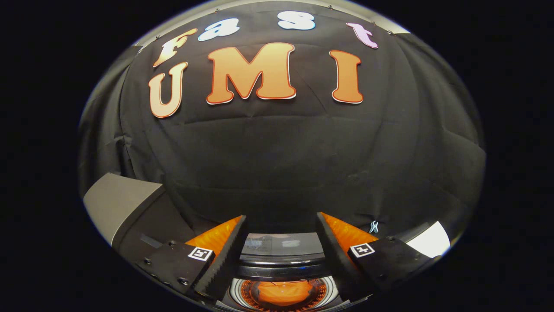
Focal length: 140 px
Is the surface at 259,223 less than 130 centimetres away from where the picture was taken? Yes.
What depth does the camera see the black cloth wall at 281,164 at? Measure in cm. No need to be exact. Around 64 centimetres.
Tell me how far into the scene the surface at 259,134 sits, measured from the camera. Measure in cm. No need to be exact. Around 58 centimetres.
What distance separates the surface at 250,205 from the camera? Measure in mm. Around 736 millimetres.
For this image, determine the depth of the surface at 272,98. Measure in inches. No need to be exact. Around 21 inches.
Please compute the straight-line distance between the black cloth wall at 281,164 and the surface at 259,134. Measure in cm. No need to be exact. Around 18 centimetres.
